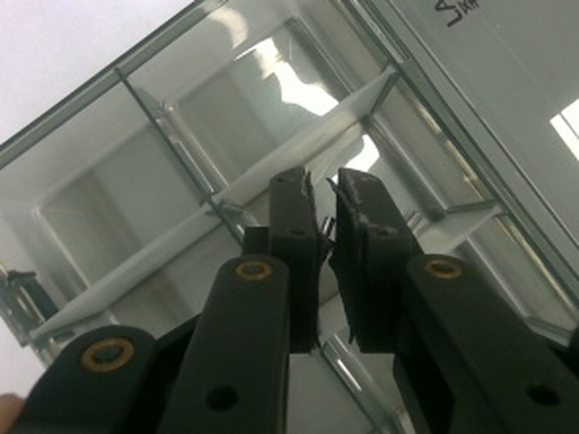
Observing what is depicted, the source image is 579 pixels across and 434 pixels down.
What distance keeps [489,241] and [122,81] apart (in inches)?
5.36

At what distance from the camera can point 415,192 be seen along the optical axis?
157mm

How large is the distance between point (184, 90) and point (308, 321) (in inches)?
4.41

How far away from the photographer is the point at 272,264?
0.08 m

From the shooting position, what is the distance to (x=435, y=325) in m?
0.06

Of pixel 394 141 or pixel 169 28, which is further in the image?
pixel 394 141

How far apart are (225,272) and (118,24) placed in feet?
0.43

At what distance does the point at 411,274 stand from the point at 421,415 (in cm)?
2.3

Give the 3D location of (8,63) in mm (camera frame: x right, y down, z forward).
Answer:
(-109, -60, 164)

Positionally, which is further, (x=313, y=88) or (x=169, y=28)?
(x=313, y=88)

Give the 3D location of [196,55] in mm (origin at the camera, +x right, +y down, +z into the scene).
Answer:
(-35, -61, 161)

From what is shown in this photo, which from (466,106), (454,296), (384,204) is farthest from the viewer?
(466,106)

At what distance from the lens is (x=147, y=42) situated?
0.12 m

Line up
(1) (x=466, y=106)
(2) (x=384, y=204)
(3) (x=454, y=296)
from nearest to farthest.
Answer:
(3) (x=454, y=296) < (2) (x=384, y=204) < (1) (x=466, y=106)

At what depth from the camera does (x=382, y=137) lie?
15.8cm

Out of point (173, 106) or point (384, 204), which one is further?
point (173, 106)

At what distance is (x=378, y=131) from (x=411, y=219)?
0.04m

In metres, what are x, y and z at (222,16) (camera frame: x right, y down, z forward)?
(-0.026, -0.076, 0.161)

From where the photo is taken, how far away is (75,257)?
0.528ft

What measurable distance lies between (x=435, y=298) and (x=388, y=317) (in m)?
0.02

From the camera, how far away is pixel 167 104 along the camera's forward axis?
0.16 m

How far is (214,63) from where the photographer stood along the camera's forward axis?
161 millimetres

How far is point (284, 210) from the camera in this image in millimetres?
91
